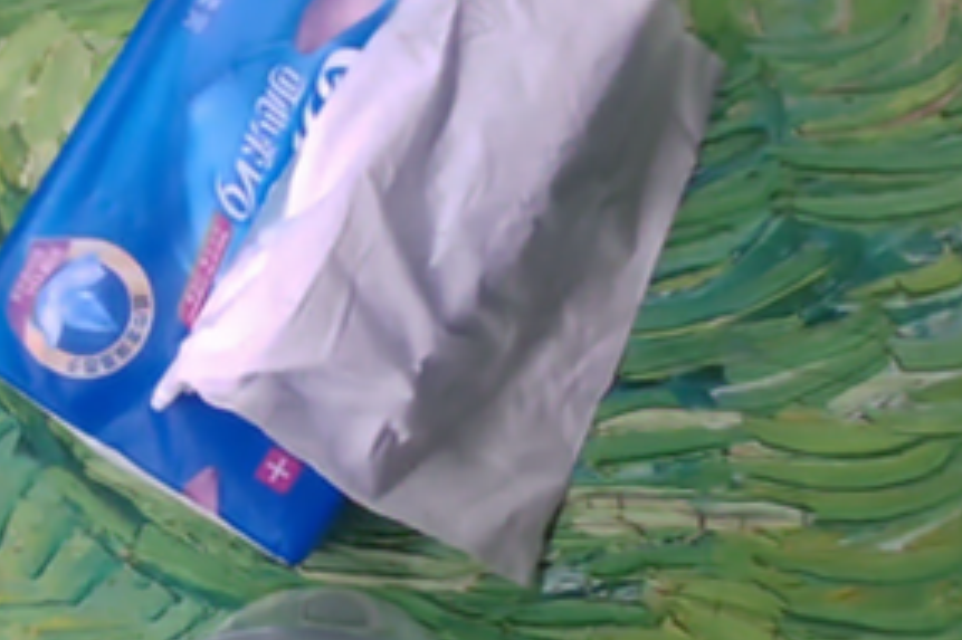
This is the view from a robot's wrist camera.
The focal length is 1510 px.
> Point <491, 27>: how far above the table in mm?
48
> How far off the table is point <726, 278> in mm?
0
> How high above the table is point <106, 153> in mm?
43
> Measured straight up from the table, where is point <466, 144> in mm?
49
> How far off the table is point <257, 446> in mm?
46
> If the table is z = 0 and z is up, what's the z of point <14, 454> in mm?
0
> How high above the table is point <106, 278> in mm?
44
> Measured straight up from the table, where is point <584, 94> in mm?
45
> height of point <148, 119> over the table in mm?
43
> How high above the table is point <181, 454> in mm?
44
